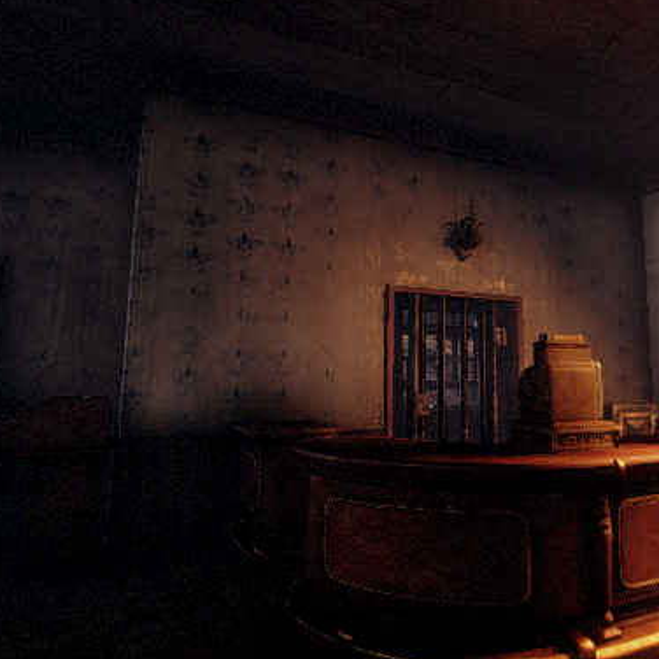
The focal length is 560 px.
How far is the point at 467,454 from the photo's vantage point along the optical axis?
269 centimetres

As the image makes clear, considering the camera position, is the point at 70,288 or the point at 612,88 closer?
the point at 612,88

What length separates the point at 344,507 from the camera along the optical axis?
2.90 m

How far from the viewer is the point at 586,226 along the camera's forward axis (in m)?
6.45

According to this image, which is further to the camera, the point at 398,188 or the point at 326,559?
the point at 398,188

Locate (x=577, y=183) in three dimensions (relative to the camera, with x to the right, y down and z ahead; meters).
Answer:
(3.07, -1.81, 6.46)

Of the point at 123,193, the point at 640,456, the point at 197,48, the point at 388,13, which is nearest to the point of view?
the point at 640,456

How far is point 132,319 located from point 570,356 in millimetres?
3399

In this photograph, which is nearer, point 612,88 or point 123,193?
point 612,88

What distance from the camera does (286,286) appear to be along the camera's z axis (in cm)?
517

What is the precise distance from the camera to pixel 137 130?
18.9 feet

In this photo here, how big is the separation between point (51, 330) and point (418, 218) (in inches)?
158

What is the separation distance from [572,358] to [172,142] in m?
3.76

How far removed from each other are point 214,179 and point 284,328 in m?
1.44

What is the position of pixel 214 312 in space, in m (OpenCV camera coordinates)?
(-0.94, -0.16, 4.95)

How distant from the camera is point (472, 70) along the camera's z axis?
453 cm

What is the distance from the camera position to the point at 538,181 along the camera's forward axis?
625cm

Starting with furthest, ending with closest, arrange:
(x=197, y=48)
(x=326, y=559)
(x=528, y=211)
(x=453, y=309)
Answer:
1. (x=453, y=309)
2. (x=528, y=211)
3. (x=197, y=48)
4. (x=326, y=559)

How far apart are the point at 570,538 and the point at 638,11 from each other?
3565 millimetres

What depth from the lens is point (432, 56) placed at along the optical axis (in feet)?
14.4

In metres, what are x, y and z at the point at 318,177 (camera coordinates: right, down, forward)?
(-0.08, -1.46, 5.34)

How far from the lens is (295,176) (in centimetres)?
526

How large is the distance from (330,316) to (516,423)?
259cm
